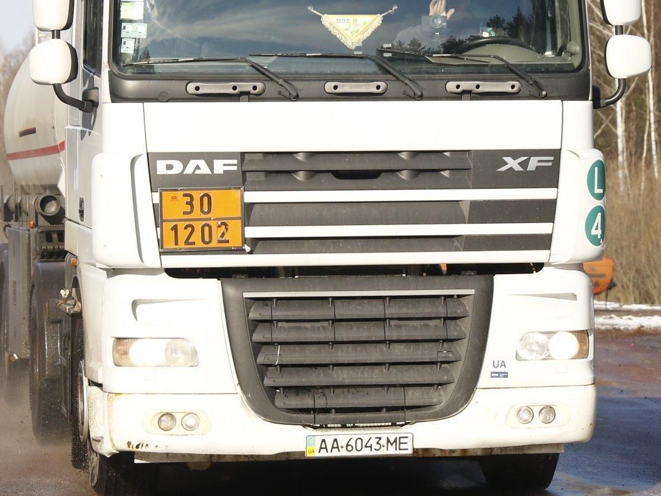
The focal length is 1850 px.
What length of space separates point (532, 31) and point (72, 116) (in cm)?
307

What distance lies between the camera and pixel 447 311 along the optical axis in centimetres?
941

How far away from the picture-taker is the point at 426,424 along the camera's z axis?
9.42 metres

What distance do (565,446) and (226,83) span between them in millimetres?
4093

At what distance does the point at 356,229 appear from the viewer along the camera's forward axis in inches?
365

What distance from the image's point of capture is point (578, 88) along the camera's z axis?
9423 mm

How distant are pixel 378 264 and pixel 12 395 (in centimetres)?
732

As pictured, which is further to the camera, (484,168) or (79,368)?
(79,368)

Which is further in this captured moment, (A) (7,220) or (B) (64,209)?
(A) (7,220)

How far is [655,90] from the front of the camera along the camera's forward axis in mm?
60001

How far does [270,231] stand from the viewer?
30.3ft

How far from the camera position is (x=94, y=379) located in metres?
9.81

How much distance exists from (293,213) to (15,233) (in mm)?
6209

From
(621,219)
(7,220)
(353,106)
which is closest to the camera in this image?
(353,106)

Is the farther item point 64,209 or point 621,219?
point 621,219

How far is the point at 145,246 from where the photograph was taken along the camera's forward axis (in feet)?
30.4

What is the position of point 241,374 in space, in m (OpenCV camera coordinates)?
(-0.44, 0.63, 9.28)

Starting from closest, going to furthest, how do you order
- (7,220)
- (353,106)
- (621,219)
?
(353,106)
(7,220)
(621,219)

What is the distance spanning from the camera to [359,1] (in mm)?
9450

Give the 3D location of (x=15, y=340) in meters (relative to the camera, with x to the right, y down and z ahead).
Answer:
(-2.40, 0.71, 14.45)

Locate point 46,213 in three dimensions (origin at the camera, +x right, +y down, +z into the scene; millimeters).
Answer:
(-1951, -240, 12980)

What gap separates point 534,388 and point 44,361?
405cm

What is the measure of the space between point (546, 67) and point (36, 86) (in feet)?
19.8
